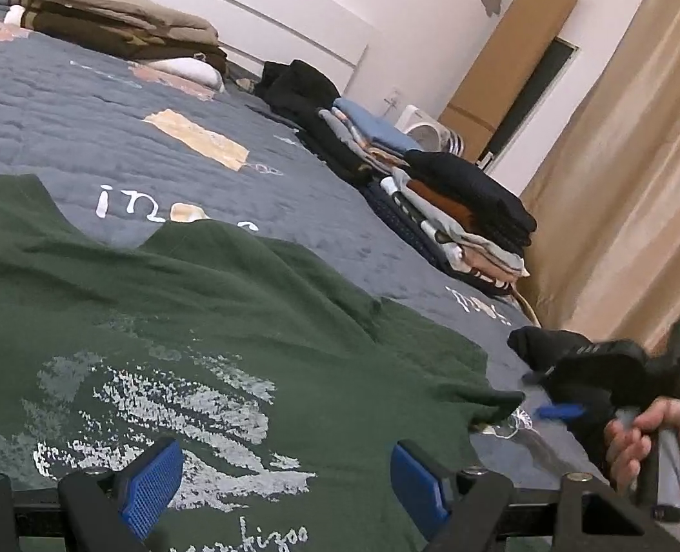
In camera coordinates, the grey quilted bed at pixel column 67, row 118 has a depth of 56 cm.
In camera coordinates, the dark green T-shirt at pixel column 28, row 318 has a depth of 22 cm.
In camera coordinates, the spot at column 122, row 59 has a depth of 113 cm.
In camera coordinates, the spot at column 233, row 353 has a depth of 30 cm.
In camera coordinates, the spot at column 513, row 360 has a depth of 66 cm.
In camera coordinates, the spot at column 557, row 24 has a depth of 178 cm.
